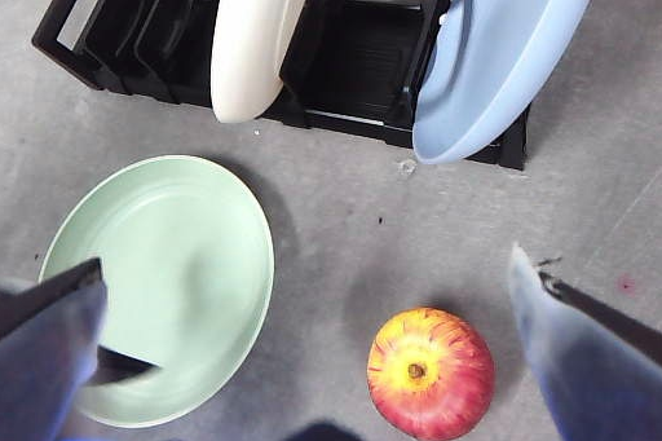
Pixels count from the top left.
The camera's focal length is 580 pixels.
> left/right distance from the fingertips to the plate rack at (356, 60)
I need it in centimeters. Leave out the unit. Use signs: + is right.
3.5
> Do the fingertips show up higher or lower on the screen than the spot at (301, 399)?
higher
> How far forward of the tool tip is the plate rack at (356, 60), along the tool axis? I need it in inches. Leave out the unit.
13.8
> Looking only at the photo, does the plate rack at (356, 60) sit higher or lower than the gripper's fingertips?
higher
